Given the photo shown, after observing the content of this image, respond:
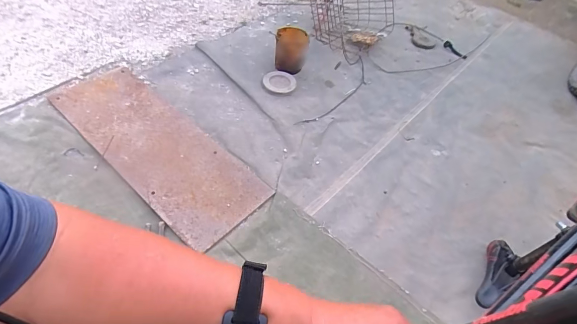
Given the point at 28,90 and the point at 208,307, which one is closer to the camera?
the point at 208,307

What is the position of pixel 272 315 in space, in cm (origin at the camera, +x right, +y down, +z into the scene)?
(-1.3, 12.5, 27.1)

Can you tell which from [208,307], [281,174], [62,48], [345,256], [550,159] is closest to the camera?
[208,307]

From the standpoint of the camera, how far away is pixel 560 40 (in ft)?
4.736

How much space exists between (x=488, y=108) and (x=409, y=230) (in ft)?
2.141

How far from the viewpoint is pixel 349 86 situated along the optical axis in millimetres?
1198

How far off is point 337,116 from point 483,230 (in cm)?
53.8

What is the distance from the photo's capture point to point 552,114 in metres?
1.209

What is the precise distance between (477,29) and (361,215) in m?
1.157

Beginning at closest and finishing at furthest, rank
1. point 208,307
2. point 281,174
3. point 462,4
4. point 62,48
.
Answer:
point 208,307
point 281,174
point 62,48
point 462,4

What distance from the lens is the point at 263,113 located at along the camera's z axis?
1089 mm

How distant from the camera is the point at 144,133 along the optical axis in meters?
0.985

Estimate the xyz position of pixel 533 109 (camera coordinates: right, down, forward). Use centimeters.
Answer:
(89.9, -19.4, 122.6)

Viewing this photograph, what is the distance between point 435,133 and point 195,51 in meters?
0.951

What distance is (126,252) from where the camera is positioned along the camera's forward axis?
0.831 ft

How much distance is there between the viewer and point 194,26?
144.2 cm

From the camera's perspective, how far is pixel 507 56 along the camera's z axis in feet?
4.587

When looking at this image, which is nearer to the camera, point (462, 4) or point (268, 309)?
point (268, 309)

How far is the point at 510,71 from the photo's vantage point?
1332 mm

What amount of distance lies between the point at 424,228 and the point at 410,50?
0.789 meters

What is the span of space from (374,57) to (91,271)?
4.069 ft

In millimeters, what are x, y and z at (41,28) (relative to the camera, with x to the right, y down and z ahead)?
(-994, -540, 1345)

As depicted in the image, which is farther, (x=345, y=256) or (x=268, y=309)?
(x=345, y=256)
